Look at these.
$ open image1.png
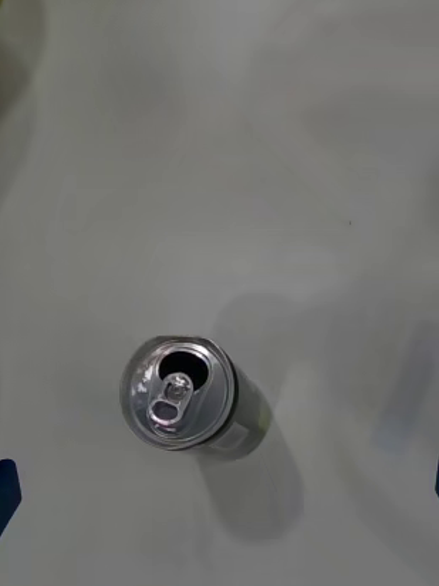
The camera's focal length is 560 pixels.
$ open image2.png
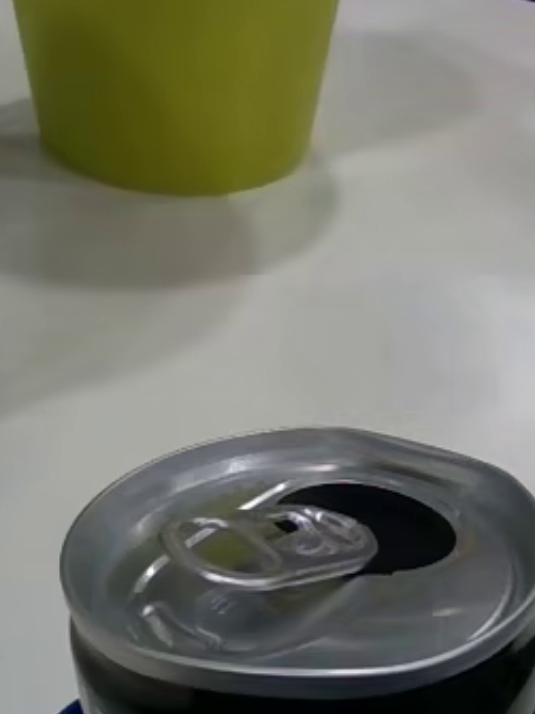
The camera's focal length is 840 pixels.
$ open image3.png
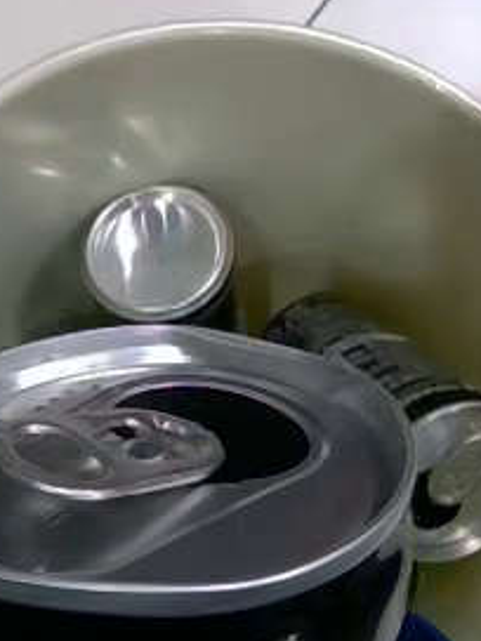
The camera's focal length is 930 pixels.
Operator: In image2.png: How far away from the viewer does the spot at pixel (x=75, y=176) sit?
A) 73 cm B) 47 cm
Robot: B
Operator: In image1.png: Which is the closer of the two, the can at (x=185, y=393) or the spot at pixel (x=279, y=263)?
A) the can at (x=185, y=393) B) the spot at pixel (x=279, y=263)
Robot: A
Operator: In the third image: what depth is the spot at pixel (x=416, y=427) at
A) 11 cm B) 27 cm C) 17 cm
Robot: B
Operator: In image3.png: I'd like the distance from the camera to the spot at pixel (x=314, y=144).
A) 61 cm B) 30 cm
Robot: B
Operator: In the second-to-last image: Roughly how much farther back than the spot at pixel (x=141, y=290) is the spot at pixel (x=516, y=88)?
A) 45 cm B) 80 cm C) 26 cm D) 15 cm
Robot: C
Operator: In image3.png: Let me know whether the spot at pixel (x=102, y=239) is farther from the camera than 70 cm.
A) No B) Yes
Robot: A
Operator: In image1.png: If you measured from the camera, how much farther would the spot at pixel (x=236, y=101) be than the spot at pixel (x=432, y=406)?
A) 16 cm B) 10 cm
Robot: B
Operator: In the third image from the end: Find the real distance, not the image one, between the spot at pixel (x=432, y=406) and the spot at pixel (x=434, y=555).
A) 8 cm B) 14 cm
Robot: A
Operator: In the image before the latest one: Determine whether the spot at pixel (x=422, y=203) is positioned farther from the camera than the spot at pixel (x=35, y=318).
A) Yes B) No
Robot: A
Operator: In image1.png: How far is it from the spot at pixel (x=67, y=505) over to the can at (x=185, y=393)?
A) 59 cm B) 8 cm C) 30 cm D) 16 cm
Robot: D
